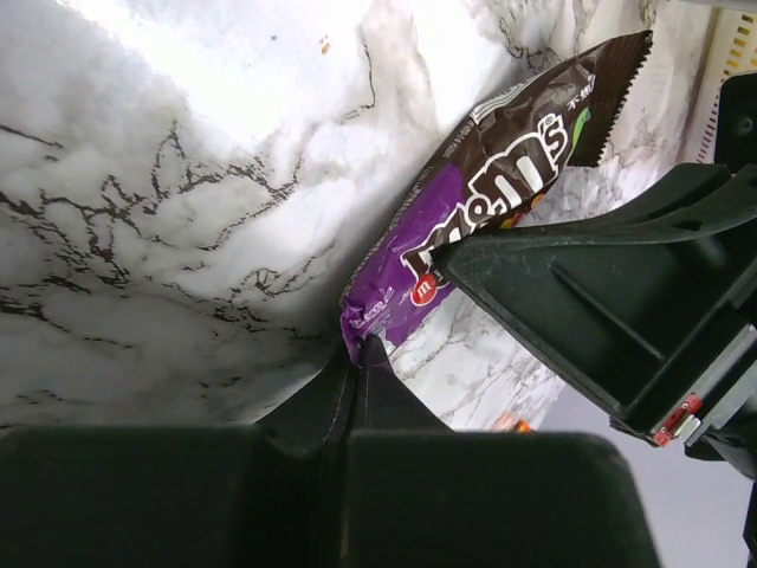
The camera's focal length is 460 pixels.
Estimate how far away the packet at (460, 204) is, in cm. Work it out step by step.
Real span ~ 12.2 cm
Edge pixels: (342, 313), (650, 32)
Span in the image = sqrt((650 - 342)**2 + (313 - 32)**2) = 417 px
Distance from the camera = focal length * real span / span in the image = 460 * 12.2 / 417 = 13.5 cm
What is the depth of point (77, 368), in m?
0.082
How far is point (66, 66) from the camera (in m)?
0.060
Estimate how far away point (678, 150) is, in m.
0.449
